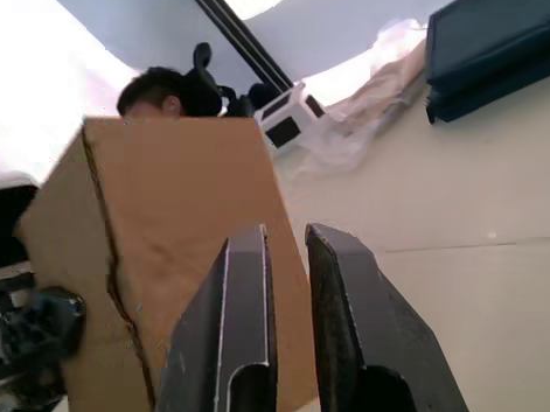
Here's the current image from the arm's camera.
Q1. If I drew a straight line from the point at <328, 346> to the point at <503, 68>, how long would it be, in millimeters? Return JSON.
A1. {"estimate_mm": 401}

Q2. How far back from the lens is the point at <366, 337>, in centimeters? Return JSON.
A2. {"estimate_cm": 6.3}

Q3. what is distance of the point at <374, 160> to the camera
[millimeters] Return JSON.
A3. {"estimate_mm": 528}

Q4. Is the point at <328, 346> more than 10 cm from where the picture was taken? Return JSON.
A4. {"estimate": false}

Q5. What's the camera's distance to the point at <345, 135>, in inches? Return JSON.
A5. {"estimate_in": 22.9}

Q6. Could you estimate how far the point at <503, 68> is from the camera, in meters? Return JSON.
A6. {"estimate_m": 0.399}

